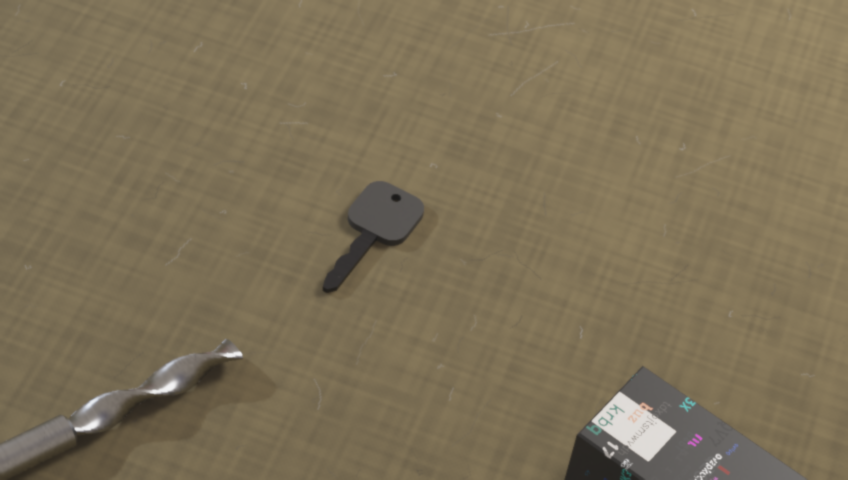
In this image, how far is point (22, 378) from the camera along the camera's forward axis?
716 mm

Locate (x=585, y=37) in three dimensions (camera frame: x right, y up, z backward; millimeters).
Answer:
(67, 84, -849)

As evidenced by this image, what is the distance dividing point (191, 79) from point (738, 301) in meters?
0.23

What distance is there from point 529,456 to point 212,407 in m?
0.11

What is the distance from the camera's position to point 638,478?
0.66 m

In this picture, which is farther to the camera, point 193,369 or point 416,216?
point 416,216

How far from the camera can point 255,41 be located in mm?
830

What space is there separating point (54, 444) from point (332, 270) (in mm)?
127

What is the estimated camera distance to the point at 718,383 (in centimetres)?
74.3

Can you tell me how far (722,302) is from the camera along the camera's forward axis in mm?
767

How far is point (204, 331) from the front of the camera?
2.414 ft

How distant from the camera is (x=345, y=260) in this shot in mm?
759

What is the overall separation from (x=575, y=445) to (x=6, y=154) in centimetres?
25.5

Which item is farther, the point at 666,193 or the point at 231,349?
the point at 666,193

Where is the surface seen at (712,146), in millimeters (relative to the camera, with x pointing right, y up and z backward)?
(116, 38, -817)

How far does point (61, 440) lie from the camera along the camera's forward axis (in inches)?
27.15

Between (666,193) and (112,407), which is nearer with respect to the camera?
(112,407)
